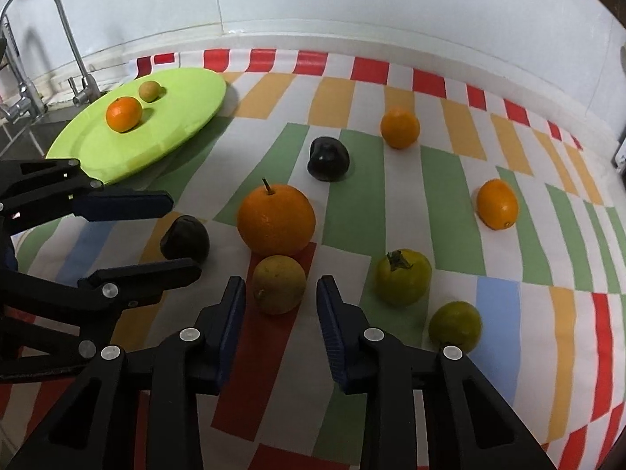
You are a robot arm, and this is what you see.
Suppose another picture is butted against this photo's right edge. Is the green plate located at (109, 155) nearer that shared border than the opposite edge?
No

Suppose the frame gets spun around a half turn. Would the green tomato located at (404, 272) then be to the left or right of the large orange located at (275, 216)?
Left

